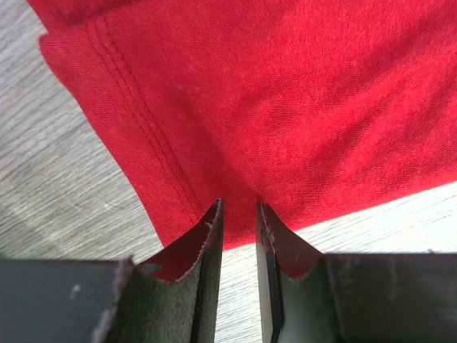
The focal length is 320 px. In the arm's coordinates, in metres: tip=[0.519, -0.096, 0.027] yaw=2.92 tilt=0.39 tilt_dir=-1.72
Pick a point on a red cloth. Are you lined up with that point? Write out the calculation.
Red cloth: pixel (322, 95)
Going straight down, the gripper lands at: (241, 205)
Gap right in the picture ≈ 0.031 m
Gap up in the picture ≈ 0.053 m
Picture right, in the arm's axes = (cos(yaw), sin(yaw)) = (cos(2.92), sin(2.92)) = (-0.976, 0.220)
Picture up, in the arm's axes = (-sin(yaw), cos(yaw)) = (-0.220, -0.976)
Move = gap right · picture right + gap up · picture up = 0.031 · (-0.976, 0.220) + 0.053 · (-0.220, -0.976) = (-0.042, -0.045) m
Goal = tip + move = (0.519, -0.096) + (-0.042, -0.045) = (0.477, -0.141) m
Length of the move = √((-0.042)² + (-0.045)²) = 0.062 m
Lined up (within 0.02 m)? 0.062 ≥ 0.02, so no
